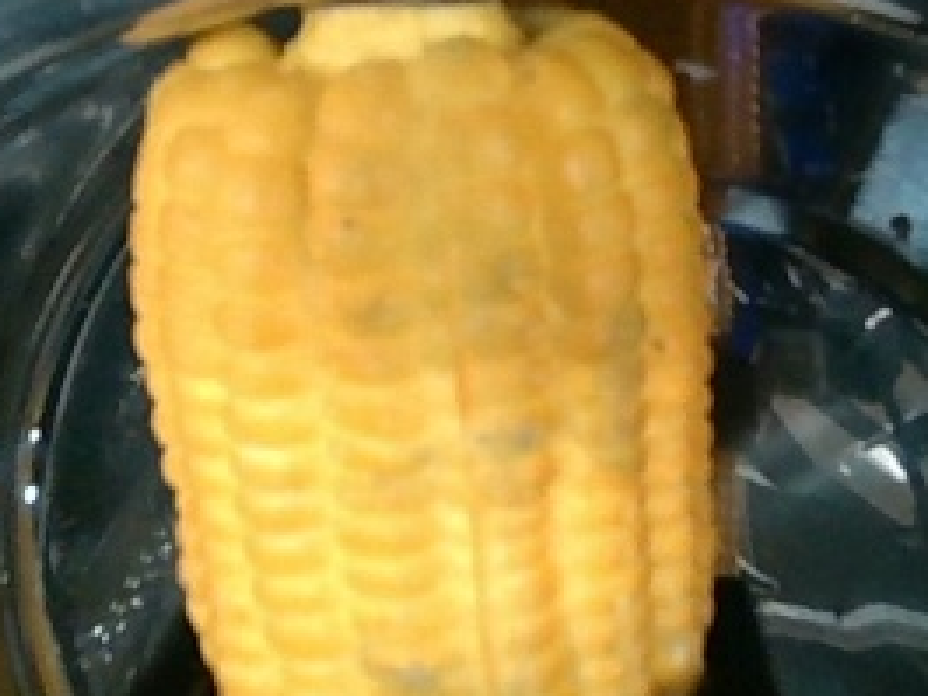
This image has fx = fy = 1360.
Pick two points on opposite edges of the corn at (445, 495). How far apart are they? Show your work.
True span ≈ 4.7 cm
Endpoints: (176, 503), (708, 488)
Span in the image = √((708 - 176)² + (503 - 488)²) = 532 px
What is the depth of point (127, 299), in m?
0.163
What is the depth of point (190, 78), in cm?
11.3
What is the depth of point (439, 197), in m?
0.105
